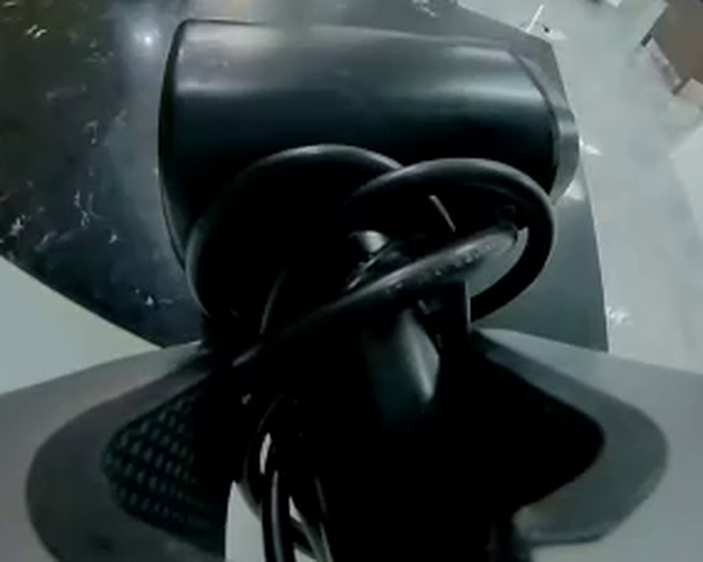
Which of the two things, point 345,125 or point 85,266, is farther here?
point 85,266

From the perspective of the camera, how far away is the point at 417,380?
0.292ft

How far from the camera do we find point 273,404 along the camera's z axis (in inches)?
3.84

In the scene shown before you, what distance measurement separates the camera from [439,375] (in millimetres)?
93

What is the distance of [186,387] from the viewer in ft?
0.270

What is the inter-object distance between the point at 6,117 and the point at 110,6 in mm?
107

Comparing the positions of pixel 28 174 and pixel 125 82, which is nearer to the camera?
pixel 28 174

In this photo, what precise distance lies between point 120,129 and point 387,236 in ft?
0.502

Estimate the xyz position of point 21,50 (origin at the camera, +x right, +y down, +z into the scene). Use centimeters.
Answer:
(-20.8, -12.5, 15.3)

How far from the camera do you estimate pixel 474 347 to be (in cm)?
9.4

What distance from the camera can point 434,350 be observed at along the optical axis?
9.3 cm

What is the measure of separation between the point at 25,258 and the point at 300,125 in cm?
14.0

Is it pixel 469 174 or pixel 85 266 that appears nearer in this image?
pixel 469 174

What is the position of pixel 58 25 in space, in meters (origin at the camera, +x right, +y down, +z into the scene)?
(-0.194, -0.150, 0.163)

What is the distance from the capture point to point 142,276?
0.474 feet

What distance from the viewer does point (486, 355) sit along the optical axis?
0.297ft

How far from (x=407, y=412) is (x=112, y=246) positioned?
13.3cm

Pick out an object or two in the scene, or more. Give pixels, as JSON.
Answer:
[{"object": "hair dryer", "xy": [362, 115]}]
